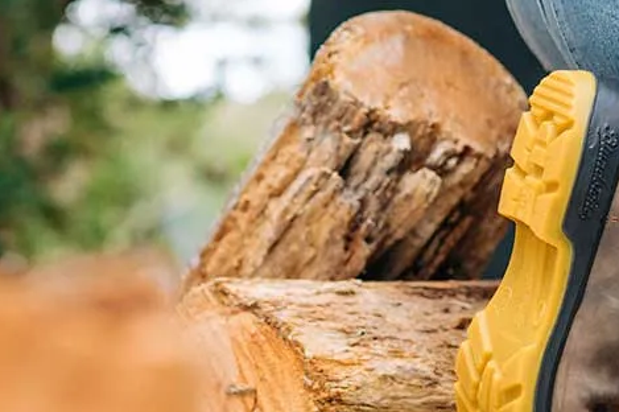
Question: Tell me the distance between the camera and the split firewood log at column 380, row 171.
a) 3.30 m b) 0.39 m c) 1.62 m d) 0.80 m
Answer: c)

